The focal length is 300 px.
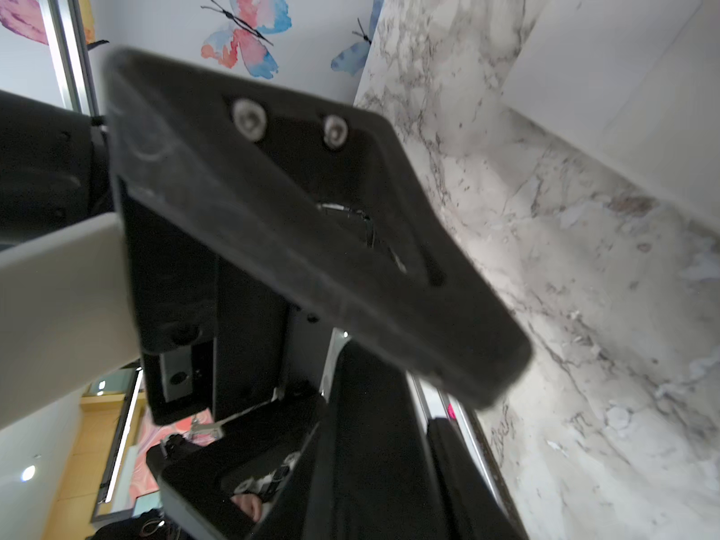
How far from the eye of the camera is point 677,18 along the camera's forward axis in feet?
0.391

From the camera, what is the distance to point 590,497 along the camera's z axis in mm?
144

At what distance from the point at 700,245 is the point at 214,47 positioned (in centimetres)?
60.0

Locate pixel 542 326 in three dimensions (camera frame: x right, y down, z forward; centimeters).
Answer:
(10.8, 3.1, 17.3)

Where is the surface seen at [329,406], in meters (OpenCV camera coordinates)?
(-0.008, 0.036, 0.086)

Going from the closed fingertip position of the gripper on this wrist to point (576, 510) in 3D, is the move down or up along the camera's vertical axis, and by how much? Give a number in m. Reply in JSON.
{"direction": "down", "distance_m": 0.064}

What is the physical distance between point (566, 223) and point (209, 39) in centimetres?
55.2

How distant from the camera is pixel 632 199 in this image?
13.6cm

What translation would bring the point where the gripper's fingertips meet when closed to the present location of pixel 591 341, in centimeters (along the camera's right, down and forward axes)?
(10.8, -1.7, 5.4)

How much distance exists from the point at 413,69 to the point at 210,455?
36.5 centimetres

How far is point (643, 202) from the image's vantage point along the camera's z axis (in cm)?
13.2

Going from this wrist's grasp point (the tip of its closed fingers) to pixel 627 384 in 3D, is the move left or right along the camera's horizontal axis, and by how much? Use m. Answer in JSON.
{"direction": "right", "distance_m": 0.113}

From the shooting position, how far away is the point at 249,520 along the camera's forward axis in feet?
0.339

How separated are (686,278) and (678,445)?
6.3 centimetres

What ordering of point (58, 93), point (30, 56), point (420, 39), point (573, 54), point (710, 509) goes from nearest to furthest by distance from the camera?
point (710, 509)
point (573, 54)
point (420, 39)
point (30, 56)
point (58, 93)

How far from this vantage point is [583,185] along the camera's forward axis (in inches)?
6.18

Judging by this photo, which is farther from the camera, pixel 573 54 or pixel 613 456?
pixel 573 54

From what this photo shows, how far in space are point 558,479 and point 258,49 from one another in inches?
23.98

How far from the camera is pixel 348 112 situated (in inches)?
2.74

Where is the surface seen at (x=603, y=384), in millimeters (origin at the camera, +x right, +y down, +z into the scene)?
(119, 52, 142)

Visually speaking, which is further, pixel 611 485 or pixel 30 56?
pixel 30 56

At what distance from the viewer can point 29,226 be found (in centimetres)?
11.2

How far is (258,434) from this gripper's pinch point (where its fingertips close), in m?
0.060

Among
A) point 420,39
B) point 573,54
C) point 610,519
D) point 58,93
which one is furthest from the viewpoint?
point 58,93

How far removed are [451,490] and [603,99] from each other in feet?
0.583

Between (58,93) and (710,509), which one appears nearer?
(710,509)

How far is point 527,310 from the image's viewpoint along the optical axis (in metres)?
0.183
